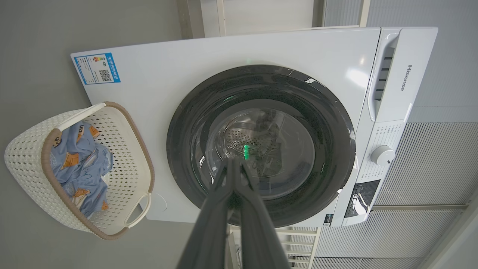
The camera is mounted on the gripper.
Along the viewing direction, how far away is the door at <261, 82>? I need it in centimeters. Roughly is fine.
37 cm
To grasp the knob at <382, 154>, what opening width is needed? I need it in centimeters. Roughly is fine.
5 cm
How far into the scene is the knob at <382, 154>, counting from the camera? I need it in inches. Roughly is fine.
17 in
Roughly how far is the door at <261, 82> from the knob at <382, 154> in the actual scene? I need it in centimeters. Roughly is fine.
35 cm
